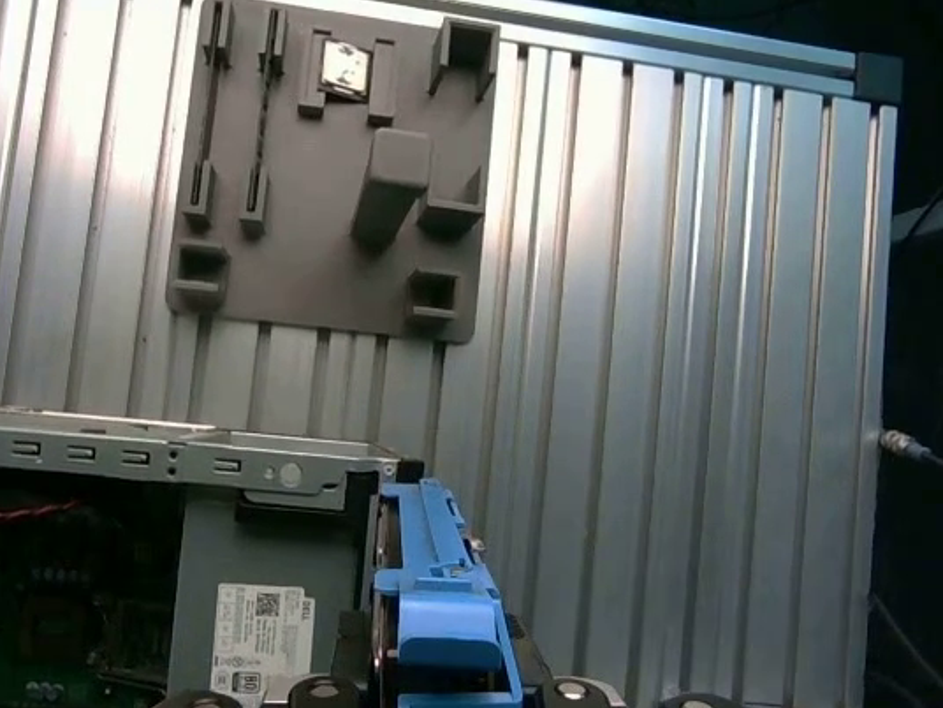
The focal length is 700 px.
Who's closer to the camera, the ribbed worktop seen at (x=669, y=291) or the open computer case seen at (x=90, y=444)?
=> open computer case
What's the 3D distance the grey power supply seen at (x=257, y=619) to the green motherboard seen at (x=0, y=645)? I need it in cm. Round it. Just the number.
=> 22
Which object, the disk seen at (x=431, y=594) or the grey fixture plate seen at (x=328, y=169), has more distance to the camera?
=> grey fixture plate
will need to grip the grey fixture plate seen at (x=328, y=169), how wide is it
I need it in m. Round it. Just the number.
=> 0.20
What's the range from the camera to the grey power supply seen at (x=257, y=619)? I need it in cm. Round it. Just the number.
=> 30
